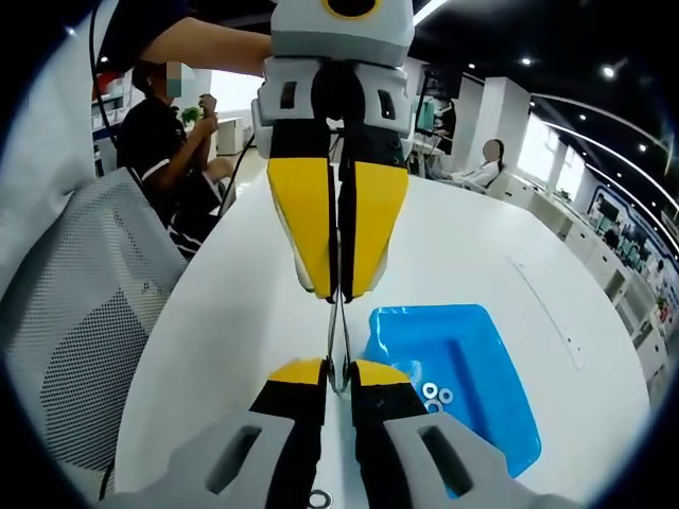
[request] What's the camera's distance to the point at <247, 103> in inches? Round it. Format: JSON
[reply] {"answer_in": 128}
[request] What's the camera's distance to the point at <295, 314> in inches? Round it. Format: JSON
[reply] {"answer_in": 9}
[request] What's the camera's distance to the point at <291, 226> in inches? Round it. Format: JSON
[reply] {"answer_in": 3}
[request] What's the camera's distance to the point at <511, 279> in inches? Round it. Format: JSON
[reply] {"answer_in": 13}
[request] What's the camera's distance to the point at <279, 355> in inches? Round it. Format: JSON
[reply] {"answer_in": 7}
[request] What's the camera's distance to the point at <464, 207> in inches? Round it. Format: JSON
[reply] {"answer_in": 23}
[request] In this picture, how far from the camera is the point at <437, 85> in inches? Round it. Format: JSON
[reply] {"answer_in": 52}
